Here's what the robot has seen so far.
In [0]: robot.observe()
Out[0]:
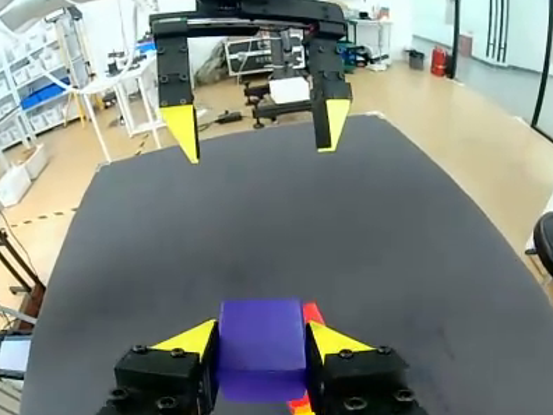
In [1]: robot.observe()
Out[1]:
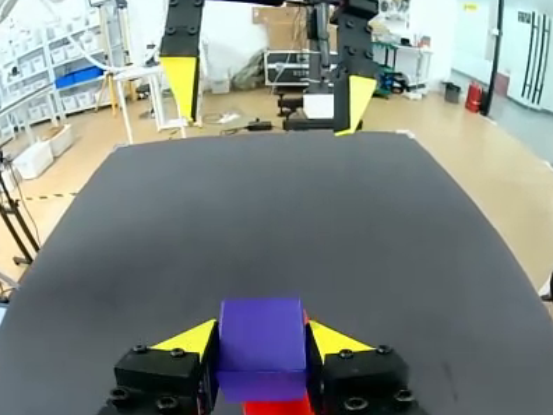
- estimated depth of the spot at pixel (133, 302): 0.27 m
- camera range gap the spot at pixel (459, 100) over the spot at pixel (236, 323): 3.72 m
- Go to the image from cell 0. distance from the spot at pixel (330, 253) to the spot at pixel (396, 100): 3.00 m
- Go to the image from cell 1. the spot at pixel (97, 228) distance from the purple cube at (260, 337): 0.38 m
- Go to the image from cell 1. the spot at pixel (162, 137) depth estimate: 2.64 m
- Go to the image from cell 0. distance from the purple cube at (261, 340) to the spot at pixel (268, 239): 0.30 m
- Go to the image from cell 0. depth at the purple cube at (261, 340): 0.09 m
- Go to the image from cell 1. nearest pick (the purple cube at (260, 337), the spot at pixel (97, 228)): the purple cube at (260, 337)
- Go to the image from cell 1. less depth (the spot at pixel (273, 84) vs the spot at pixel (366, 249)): the spot at pixel (366, 249)
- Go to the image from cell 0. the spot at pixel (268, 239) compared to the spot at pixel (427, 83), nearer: the spot at pixel (268, 239)
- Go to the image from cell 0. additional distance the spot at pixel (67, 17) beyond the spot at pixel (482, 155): 0.72 m
